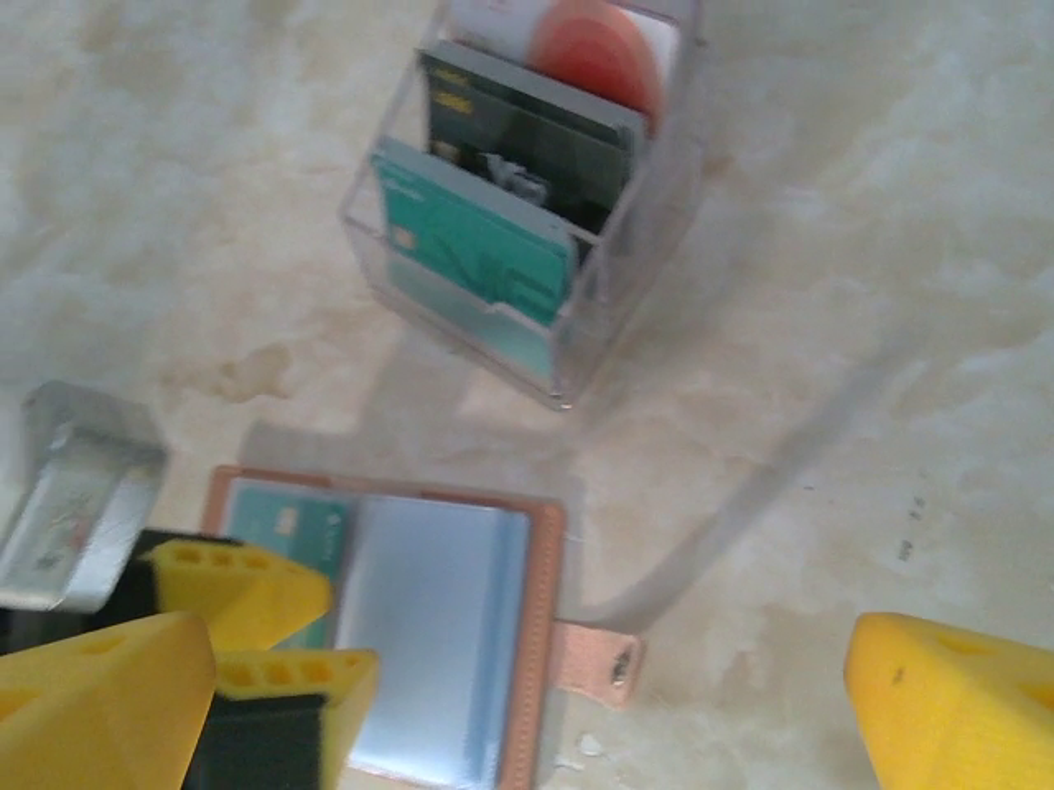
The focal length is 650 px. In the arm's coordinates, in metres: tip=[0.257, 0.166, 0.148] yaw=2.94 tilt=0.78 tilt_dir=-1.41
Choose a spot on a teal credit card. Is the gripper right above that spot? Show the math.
Teal credit card: at (298, 522)
Spot straight below the gripper: (664, 606)
Error right in the image ≈ -0.143 m
Error up in the image ≈ 0.032 m
Image right, in the arm's axes = (cos(yaw), sin(yaw)) = (cos(2.94), sin(2.94)) = (-0.980, 0.200)
Image up, in the arm's axes = (-sin(yaw), cos(yaw)) = (-0.200, -0.980)
Move = error right × image right + error up × image up = -0.143 × (-0.980, 0.200) + 0.032 × (-0.200, -0.980) = (0.134, -0.060) m
Target = tip + move = (0.257, 0.166) + (0.134, -0.060) = (0.391, 0.106) m
Distance to move = √(0.134² + (-0.060)²) = 0.147 m
Lined up (within 0.02 m)? 0.147 ≥ 0.02, so no
